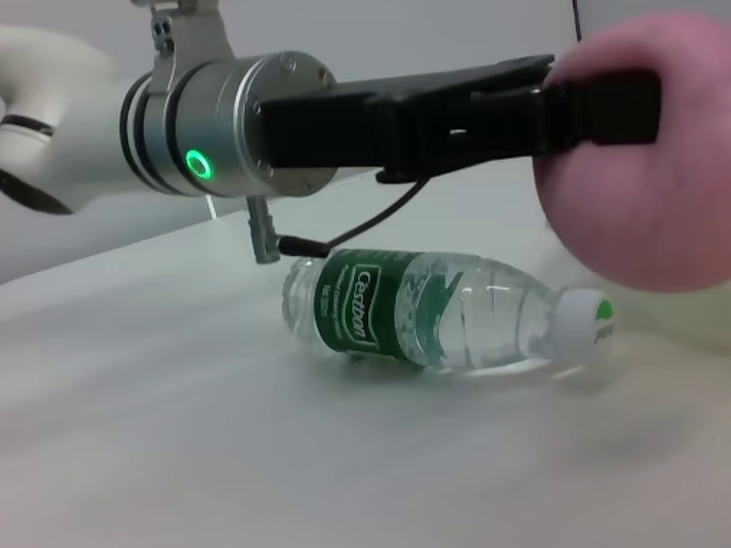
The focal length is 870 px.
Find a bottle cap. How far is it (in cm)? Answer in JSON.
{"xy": [583, 315], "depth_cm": 40.0}
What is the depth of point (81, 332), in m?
0.634
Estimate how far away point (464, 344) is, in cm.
43.3
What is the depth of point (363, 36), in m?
0.845
